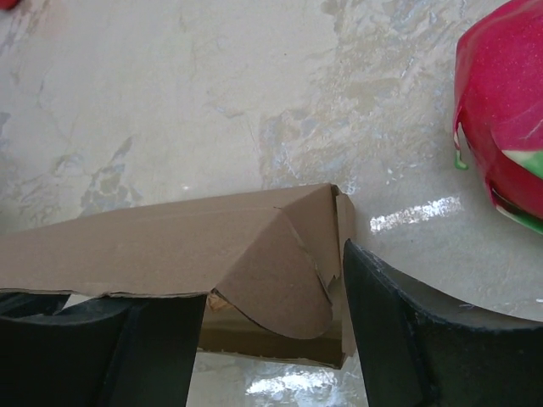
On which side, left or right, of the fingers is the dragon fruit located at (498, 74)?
right
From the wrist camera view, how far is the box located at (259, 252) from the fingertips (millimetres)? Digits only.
30
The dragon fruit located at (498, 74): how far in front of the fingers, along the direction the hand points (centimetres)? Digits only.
5.8
